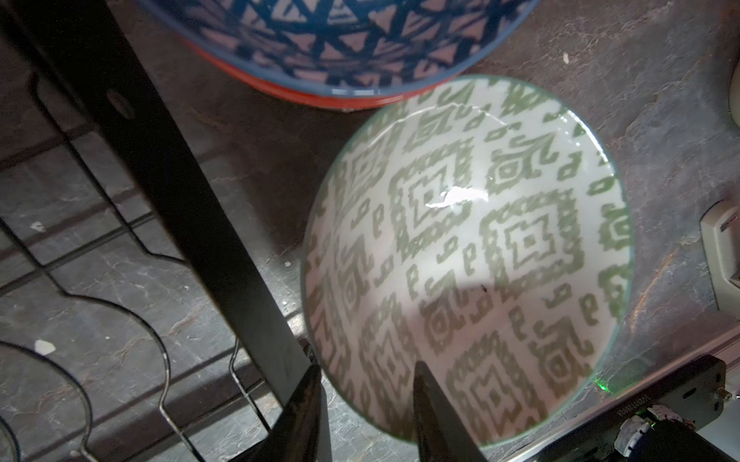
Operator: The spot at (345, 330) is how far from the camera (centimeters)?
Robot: About 9.7 cm
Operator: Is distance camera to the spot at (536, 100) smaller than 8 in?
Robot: Yep
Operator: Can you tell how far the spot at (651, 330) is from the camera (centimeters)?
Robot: About 22.8 cm
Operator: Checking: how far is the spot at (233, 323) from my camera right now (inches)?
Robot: About 3.1 in
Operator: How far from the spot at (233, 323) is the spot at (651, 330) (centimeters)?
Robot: About 33.1 cm
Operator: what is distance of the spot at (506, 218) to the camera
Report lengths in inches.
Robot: About 5.0 in
